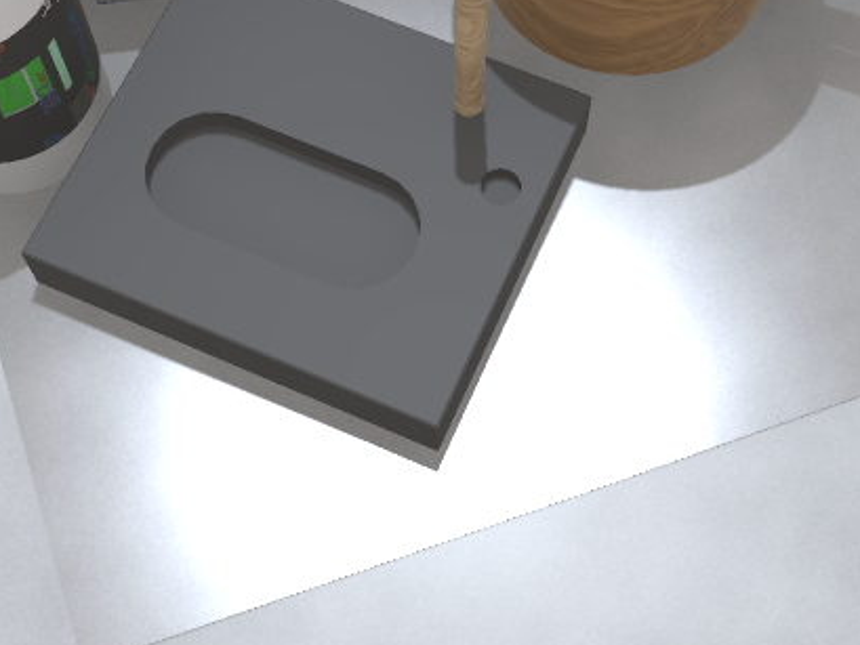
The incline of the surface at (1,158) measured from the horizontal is 89°.
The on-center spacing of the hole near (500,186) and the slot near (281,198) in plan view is 5 cm.
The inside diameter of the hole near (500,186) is 1 cm.
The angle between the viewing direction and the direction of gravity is 22°.
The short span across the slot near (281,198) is 3 cm.
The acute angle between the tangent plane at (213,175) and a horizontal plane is 0°.
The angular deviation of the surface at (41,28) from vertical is 0°.
